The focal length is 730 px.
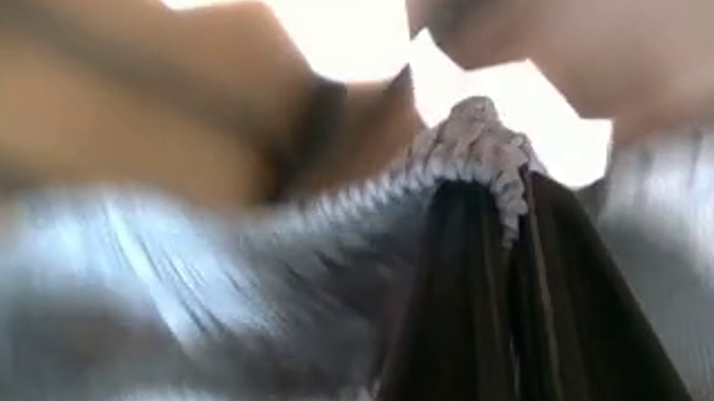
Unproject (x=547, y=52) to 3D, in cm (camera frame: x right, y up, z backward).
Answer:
(20.9, 16.1, -78.1)

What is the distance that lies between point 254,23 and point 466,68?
0.829 ft

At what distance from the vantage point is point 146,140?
821 millimetres

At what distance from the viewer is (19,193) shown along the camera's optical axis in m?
0.776

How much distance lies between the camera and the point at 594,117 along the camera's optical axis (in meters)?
0.882

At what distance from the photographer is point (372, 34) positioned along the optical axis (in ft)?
2.819

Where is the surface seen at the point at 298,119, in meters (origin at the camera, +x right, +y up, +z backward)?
(-0.063, 0.093, -0.869)

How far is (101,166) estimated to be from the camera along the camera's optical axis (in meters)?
0.803

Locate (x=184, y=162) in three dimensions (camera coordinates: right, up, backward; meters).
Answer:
(-0.183, 0.040, -0.827)

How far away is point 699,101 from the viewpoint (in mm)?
776

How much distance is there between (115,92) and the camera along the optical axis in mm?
820

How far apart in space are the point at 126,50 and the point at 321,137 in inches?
8.98

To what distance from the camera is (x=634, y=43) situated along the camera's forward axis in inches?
28.56

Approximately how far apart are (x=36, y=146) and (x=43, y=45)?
107 millimetres

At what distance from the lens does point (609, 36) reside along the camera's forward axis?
0.727m
